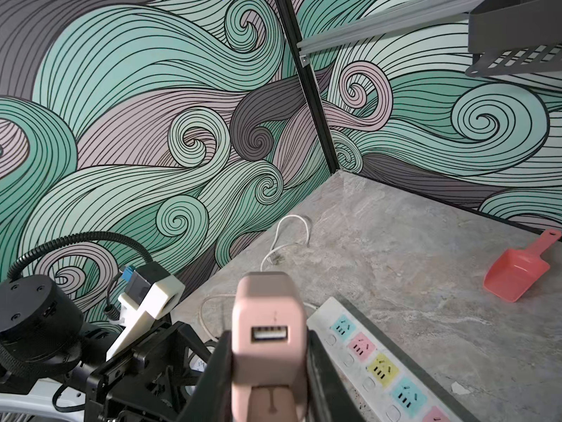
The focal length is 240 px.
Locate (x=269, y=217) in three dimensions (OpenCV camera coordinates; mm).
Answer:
(-41, 22, 841)

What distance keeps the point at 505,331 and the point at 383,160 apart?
44.9 centimetres

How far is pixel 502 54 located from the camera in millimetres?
283

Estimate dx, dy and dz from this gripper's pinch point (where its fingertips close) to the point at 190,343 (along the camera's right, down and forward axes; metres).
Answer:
(-0.101, 0.097, 0.181)

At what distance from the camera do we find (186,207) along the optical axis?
67.9 centimetres

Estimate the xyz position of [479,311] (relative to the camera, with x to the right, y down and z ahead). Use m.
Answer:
(0.326, 0.155, 0.412)

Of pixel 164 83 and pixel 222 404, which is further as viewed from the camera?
pixel 164 83

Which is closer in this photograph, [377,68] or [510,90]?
[510,90]

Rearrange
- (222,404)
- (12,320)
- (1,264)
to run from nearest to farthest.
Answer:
(222,404) → (12,320) → (1,264)

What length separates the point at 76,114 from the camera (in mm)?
484

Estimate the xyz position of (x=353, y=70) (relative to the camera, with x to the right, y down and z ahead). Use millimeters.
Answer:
(181, -334, 609)

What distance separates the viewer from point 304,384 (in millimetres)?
81

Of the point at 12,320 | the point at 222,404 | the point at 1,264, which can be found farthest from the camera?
the point at 1,264

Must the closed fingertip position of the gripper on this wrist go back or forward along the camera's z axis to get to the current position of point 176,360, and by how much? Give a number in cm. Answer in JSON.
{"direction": "forward", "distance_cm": 18.6}

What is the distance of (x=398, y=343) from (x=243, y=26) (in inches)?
29.25

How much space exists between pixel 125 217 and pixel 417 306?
2.278ft

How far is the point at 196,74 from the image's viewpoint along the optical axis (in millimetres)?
580

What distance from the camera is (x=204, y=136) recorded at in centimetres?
64.1

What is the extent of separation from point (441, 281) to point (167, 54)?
0.738 metres

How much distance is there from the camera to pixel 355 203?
2.327ft

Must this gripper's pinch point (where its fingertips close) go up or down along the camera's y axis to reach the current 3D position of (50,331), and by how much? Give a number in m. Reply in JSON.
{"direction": "down", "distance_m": 0.057}

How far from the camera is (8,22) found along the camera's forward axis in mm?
395

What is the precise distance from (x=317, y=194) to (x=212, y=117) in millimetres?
402

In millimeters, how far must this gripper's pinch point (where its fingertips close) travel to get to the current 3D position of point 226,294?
596

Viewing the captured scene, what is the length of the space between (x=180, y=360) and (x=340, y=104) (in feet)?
2.293

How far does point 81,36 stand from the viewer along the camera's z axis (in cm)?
44.9

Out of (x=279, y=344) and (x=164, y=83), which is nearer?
(x=279, y=344)
